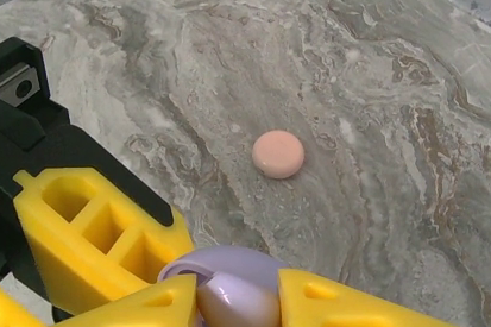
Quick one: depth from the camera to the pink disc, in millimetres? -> about 442 mm
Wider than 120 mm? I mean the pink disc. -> no
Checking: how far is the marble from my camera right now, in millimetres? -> about 429 mm
